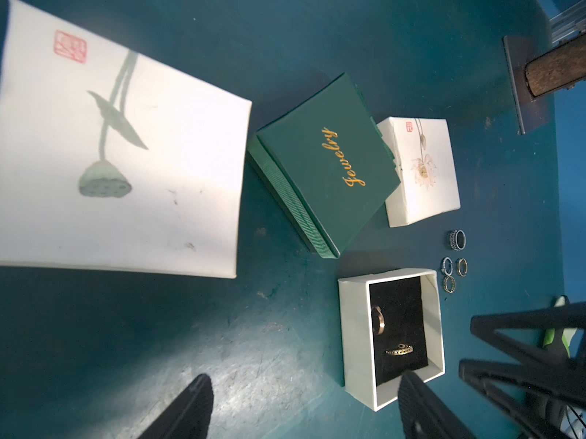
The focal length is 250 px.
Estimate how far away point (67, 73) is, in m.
0.091
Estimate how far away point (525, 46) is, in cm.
41.0
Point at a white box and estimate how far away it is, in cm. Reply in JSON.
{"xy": [426, 195], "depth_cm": 22.2}
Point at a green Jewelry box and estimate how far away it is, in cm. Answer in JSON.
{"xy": [321, 156], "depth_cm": 15.1}
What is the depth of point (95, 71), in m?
0.095
